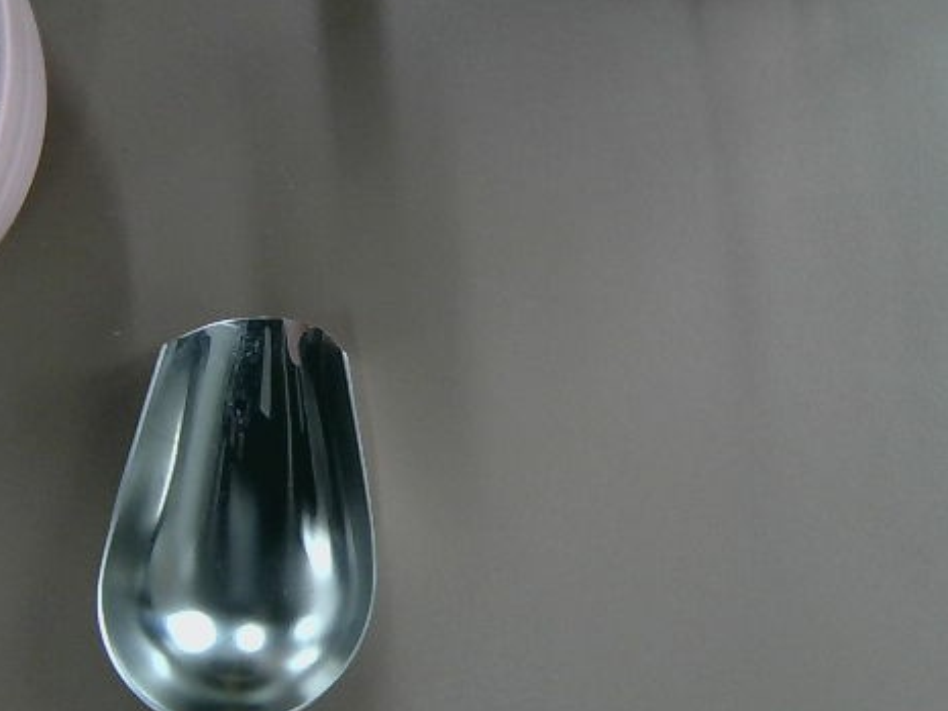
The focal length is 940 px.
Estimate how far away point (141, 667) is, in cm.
33.5
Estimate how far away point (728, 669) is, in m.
0.388
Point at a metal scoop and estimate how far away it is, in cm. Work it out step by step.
Pixel: (235, 583)
Endpoints: (107, 540), (370, 602)
Size in pixels = sqrt((370 - 107)^2 + (602 - 540)^2) = 270 px
Actual size ≈ 9.9 cm
Depth = focal length * actual size / size in pixels = 940 * 9.9 / 270 = 34.5 cm
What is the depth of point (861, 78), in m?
0.394
